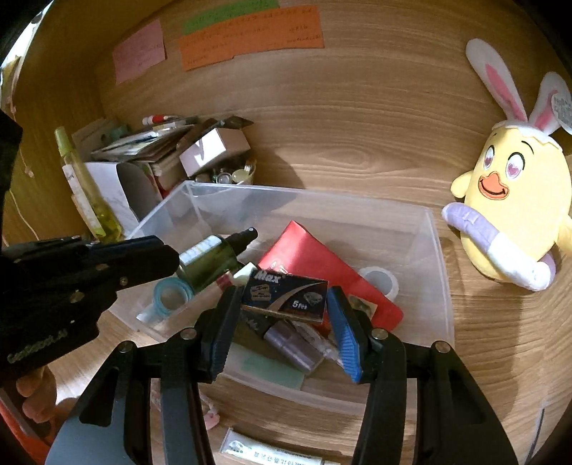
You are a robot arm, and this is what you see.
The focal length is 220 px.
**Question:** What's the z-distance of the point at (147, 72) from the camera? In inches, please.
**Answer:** ~9.5 in.

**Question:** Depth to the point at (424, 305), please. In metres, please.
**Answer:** ~0.128 m.

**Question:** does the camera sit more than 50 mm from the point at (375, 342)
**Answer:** Yes.

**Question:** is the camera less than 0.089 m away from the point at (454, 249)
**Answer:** No.

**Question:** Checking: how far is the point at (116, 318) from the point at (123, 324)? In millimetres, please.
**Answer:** ~17 mm.

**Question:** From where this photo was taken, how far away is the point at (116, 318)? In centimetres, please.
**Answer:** ~18.9 cm.

